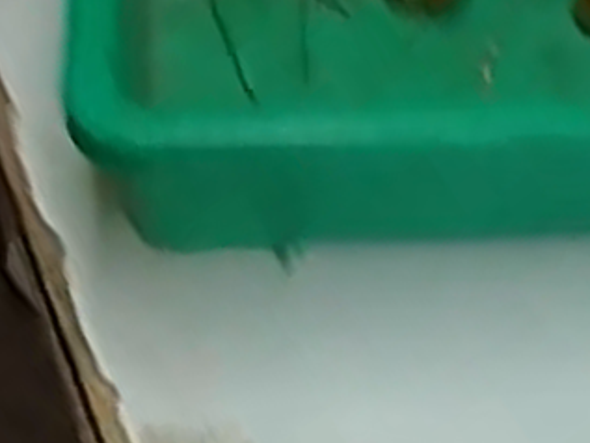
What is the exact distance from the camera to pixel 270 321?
346 mm

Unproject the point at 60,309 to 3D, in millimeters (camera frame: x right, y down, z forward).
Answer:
(-56, 21, 350)

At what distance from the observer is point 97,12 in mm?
319

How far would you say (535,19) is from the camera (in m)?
0.397

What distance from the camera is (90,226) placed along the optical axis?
14.27 inches

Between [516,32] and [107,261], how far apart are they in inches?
5.02

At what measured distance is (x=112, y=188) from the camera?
367 mm

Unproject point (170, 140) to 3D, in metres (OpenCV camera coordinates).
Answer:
(-0.025, -0.016, 0.300)

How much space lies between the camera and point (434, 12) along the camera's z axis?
398 mm

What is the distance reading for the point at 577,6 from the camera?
0.398 meters

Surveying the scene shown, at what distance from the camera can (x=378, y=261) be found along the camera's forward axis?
351 millimetres

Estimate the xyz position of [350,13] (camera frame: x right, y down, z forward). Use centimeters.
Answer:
(1.5, -5.7, 40.2)

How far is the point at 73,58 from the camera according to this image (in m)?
0.312

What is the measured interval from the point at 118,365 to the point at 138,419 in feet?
0.047
